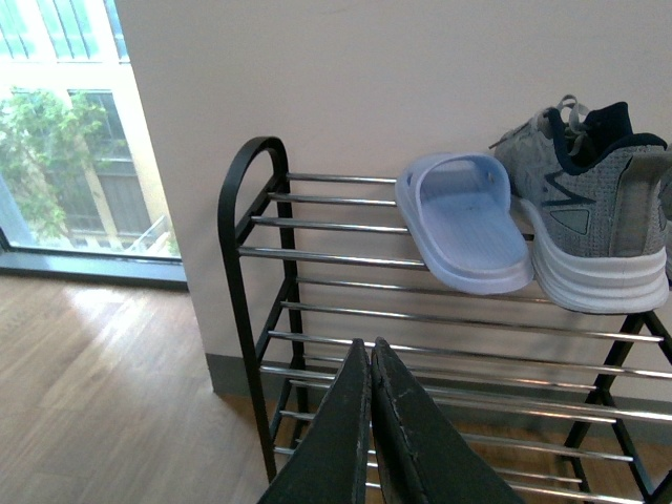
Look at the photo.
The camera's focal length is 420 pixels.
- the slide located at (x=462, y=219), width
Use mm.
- 92 mm
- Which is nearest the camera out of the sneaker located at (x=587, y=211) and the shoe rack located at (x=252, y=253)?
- the sneaker
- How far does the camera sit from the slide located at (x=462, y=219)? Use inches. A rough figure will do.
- 15 in
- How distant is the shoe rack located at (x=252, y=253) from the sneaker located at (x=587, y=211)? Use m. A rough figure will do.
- 0.26 m
